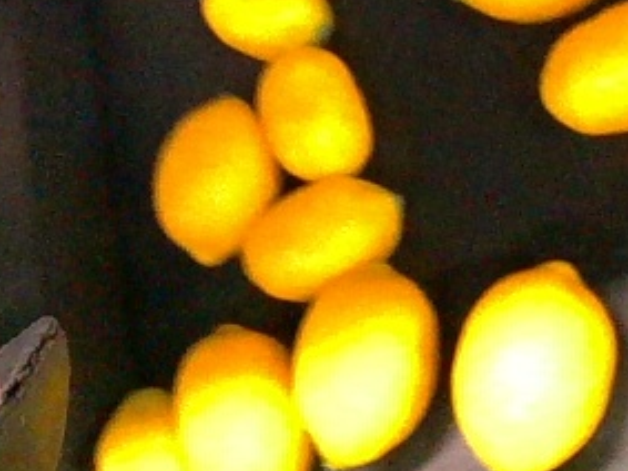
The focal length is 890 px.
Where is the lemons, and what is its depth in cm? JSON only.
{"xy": [533, 372], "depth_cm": 35.7}
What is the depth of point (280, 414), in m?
0.409
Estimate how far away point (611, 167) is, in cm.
42.4
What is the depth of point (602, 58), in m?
0.410
